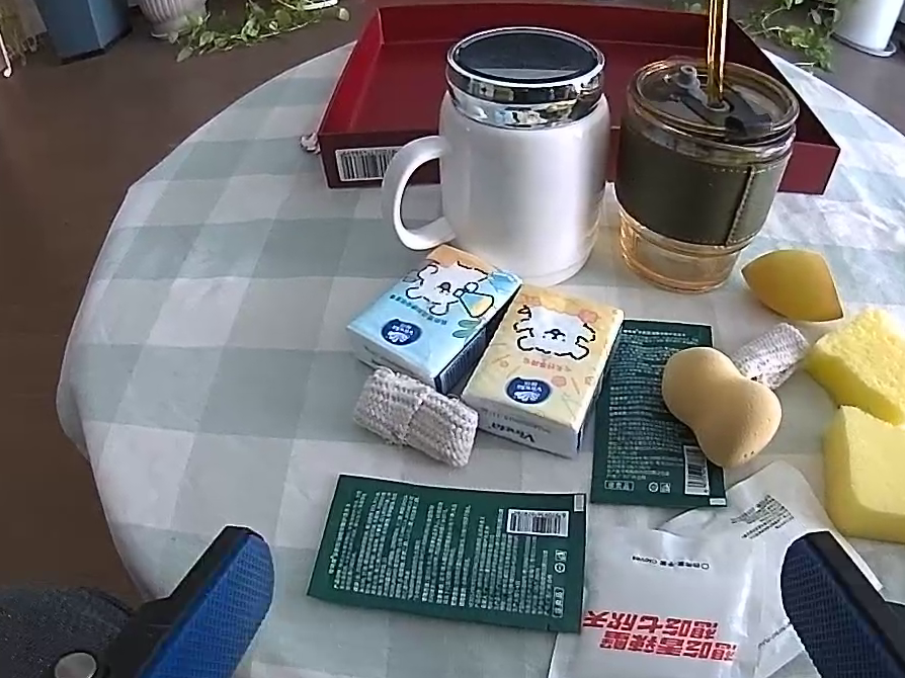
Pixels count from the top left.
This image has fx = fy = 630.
Operator: Starting at the orange teardrop puff seen at 793,285 and applying the offset to the white mug twice, on which side of the white mug do you land, left or right?
Robot: Left
Operator: To approach the white mug from the side away from the tan gourd-shaped puff seen at 719,404, do I come in from the left or right, in the camera view?
Robot: Left
Operator: A scan reads the image's pixels row by row starting from the bottom. Which does it reach first, the white mug or the tan gourd-shaped puff seen at 719,404?
Robot: The tan gourd-shaped puff
